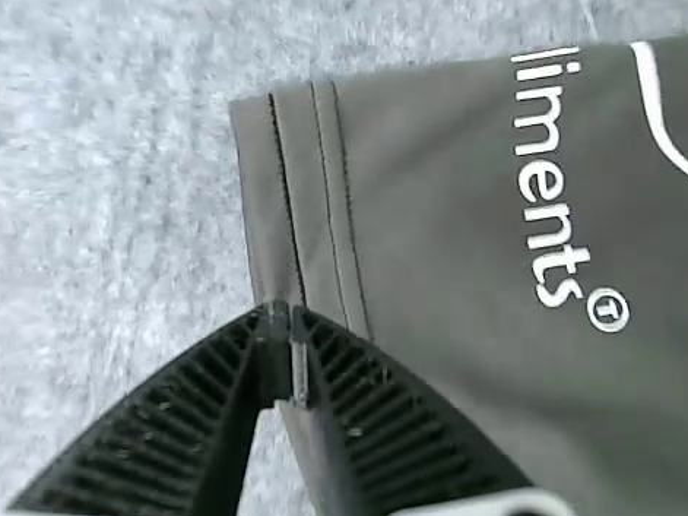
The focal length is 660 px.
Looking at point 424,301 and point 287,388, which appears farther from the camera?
point 424,301

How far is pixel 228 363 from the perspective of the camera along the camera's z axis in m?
0.11

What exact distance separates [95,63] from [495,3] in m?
0.12

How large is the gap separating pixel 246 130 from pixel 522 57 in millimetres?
82

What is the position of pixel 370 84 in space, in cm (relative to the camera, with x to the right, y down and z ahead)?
(0.8, -5.0, 18.8)

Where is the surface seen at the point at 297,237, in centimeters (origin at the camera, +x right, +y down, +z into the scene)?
(-1.4, -0.6, 19.5)

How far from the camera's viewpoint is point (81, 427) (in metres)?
0.21

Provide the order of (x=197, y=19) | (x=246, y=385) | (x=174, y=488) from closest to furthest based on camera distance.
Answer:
1. (x=174, y=488)
2. (x=246, y=385)
3. (x=197, y=19)

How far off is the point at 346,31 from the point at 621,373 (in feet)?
0.42

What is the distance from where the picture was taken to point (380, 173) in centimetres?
19.2

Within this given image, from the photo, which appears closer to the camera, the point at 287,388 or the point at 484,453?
the point at 484,453

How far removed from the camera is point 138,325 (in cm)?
20.2

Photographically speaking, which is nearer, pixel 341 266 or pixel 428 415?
pixel 428 415

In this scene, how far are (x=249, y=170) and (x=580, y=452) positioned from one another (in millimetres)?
129

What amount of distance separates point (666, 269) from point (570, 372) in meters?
0.04

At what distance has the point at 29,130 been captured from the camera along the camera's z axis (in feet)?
0.63

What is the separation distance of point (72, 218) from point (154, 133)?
3.6cm

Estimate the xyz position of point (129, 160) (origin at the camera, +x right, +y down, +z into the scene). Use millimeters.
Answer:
(-64, -29, 193)

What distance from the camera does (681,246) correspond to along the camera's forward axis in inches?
7.77

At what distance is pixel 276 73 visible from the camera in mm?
189

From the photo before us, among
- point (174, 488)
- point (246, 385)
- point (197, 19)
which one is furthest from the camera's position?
point (197, 19)

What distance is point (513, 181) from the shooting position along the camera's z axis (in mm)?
194

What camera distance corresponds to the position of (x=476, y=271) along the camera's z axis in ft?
0.65
